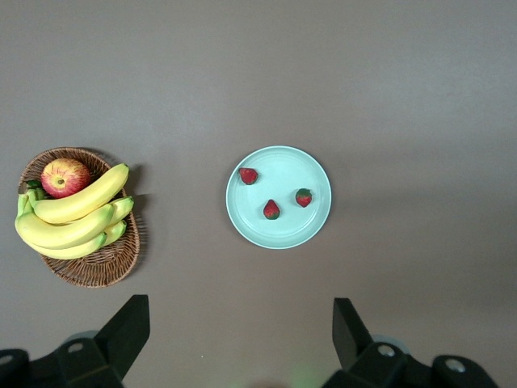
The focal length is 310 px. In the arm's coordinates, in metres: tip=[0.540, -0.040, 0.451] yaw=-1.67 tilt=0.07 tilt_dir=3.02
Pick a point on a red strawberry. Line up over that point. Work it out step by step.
Red strawberry: pixel (271, 212)
Going straight down, the gripper lands at: (256, 193)
Offset right in the picture ≈ 0.029 m
Offset up in the picture ≈ -0.031 m
Picture right, in the arm's axes = (cos(yaw), sin(yaw)) = (cos(-1.67), sin(-1.67)) = (-0.099, -0.995)
Picture up, in the arm's axes = (-sin(yaw), cos(yaw)) = (0.995, -0.099)
Move = offset right · picture right + offset up · picture up = 0.029 · (-0.099, -0.995) + (-0.031) · (0.995, -0.099) = (-0.034, -0.026) m
Goal = tip + move = (0.540, -0.040) + (-0.034, -0.026) = (0.506, -0.066) m
Length of the move = √((-0.034)² + (-0.026)²) = 0.043 m
Lined up to begin with (within 0.02 m)? 0.043 ≥ 0.02, so no
